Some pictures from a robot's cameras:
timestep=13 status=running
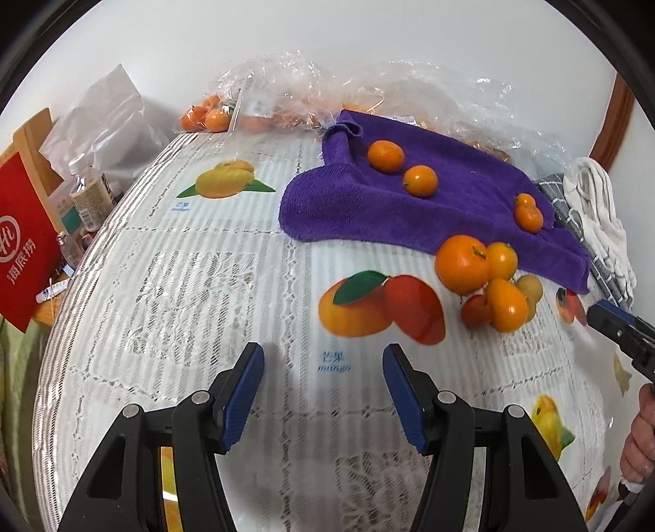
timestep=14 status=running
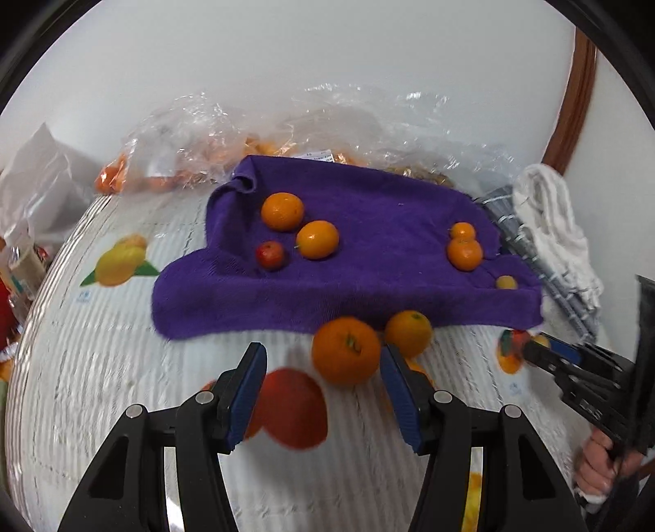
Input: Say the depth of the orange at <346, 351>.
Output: ~5.2 inches
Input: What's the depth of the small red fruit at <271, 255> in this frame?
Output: ~7.3 inches
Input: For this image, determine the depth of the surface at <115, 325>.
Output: ~5.4 inches
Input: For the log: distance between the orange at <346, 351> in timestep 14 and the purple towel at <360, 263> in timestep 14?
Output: ~4.2 inches
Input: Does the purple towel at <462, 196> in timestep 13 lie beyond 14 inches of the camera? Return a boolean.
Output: false
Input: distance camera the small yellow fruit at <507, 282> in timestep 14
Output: ~8.7 inches
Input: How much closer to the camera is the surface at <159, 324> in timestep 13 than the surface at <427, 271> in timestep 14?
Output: 4.4 inches
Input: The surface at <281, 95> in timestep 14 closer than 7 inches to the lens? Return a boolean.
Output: false
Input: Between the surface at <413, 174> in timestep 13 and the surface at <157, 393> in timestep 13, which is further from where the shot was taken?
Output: the surface at <413, 174> in timestep 13
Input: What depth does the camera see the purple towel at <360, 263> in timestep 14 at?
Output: ~8.7 inches
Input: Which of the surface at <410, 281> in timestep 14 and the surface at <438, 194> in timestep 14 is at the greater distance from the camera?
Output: the surface at <438, 194> in timestep 14
